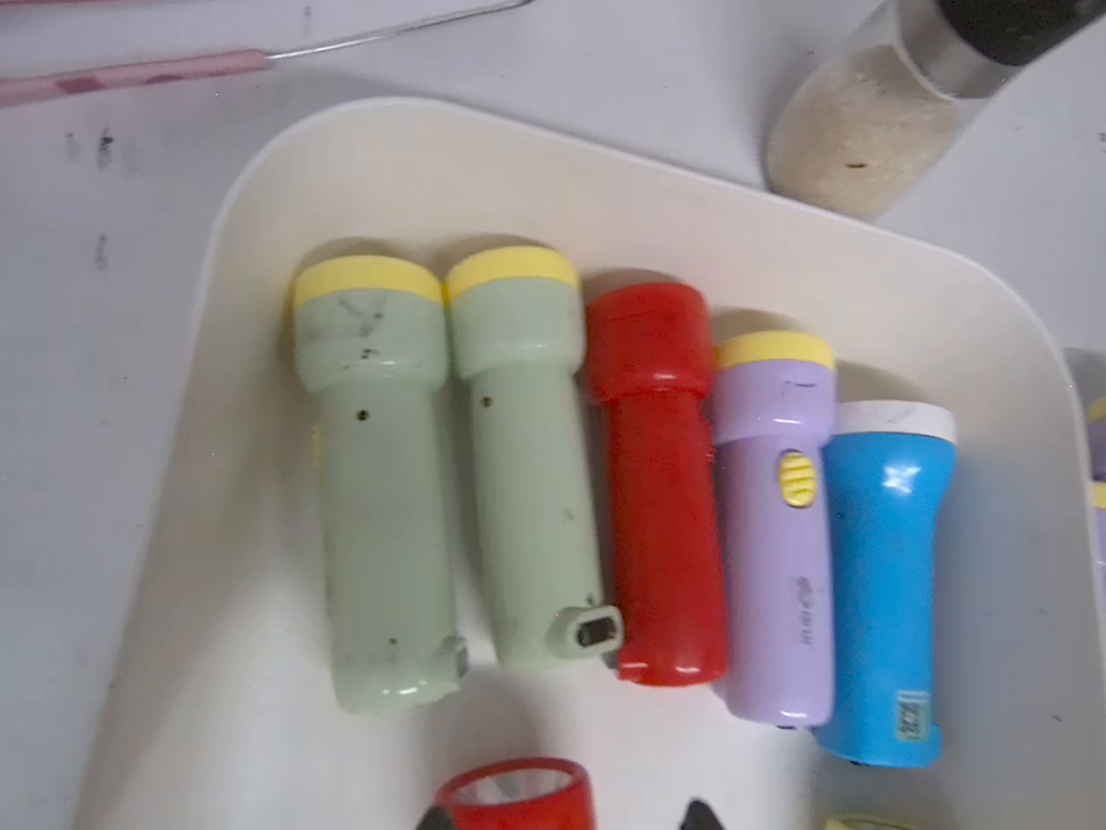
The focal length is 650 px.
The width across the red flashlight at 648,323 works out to 3.4 centimetres.
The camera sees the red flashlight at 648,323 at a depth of 20.9 centimetres.
